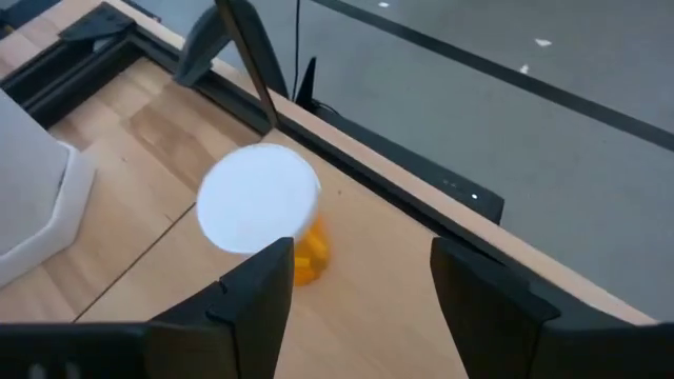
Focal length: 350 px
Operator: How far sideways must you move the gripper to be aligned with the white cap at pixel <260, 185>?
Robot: 3.8 centimetres to the left, approximately.
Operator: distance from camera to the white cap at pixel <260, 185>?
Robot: It's 12.9 centimetres away.
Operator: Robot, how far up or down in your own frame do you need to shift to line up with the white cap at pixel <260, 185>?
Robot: The white cap at pixel <260, 185> is 1.2 centimetres up.
